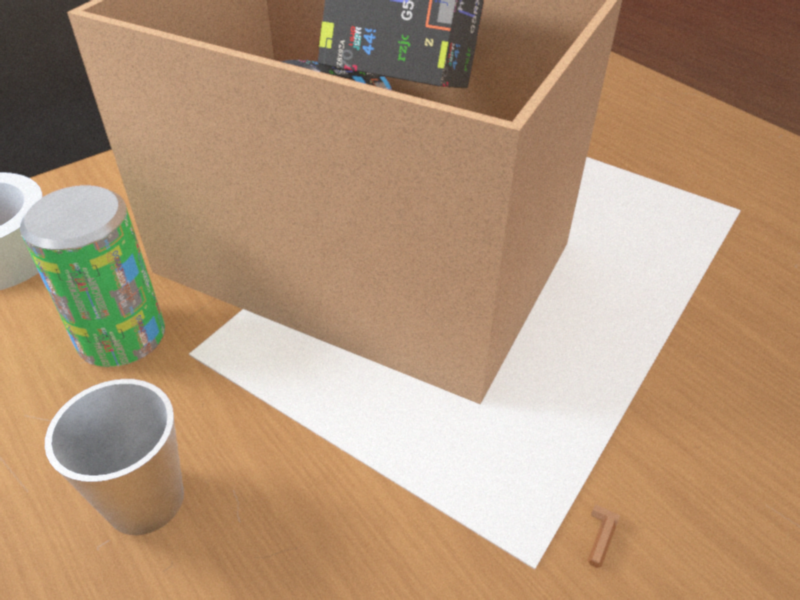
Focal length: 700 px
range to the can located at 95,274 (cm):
45.8
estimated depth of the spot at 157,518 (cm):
42.1
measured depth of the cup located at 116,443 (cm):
43.6
